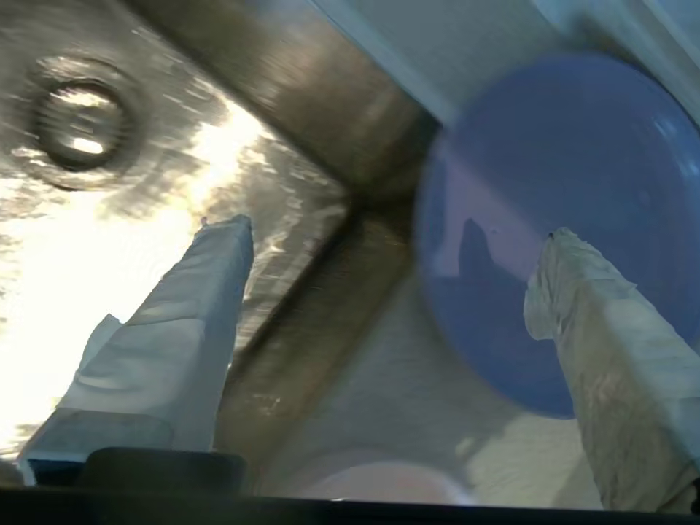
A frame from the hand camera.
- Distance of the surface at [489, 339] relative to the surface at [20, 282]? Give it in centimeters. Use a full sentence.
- A string stretched from the surface at [20, 282] to the surface at [489, 339] would measure 40.6cm.
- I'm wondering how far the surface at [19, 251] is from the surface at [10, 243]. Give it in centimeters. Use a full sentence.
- The segment joining the surface at [10, 243] and the surface at [19, 251] has a length of 1.0cm.
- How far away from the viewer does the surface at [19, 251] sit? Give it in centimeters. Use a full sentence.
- In camera coordinates, the surface at [19, 251] has a depth of 42.0cm.
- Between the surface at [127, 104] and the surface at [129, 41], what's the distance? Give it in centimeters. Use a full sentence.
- The estimated distance from the surface at [129, 41] to the surface at [127, 104] is 5.9cm.
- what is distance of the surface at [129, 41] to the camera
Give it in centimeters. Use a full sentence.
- Measured from the camera, the surface at [129, 41] is 43.8cm away.
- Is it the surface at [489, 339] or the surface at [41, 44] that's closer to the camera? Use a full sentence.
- Out of the surface at [489, 339] and the surface at [41, 44], closest to the camera is the surface at [489, 339].
